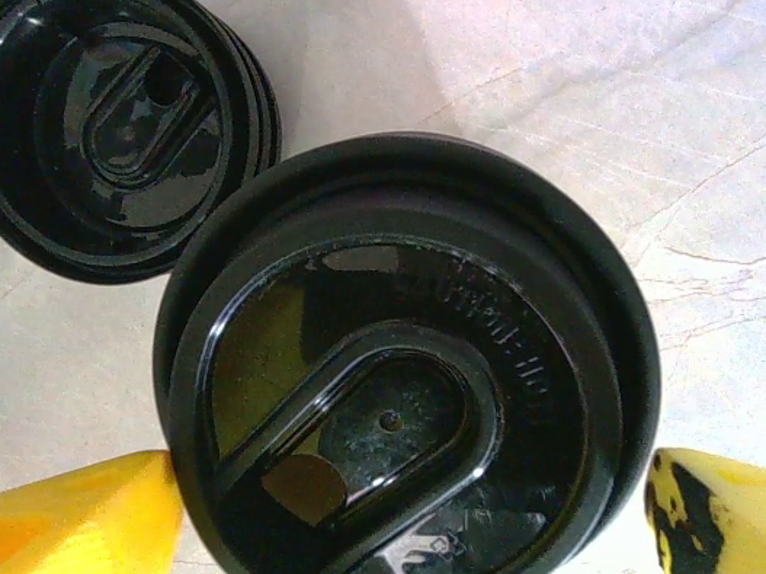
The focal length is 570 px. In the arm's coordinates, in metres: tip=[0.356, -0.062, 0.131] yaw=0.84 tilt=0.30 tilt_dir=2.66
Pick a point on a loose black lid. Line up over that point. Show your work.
Loose black lid: pixel (105, 118)
Spot straight below the gripper: (412, 480)
Offset right in the picture: about -0.103 m
Offset up in the picture: about 0.068 m
Picture right, in the arm's axes = (cos(yaw), sin(yaw)) = (cos(0.84), sin(0.84)) = (0.667, 0.745)
Picture up, in the arm's axes = (-sin(yaw), cos(yaw)) = (-0.745, 0.667)
Move = offset right * picture right + offset up * picture up = -0.103 * (0.667, 0.745) + 0.068 * (-0.745, 0.667) = (-0.119, -0.031) m
Goal = tip + move = (0.356, -0.062) + (-0.119, -0.031) = (0.237, -0.093) m
Length of the move = sqrt((-0.119)^2 + (-0.031)^2) = 0.123 m
Lined up before the move (within 0.02 m)? 0.123 >= 0.02, so no
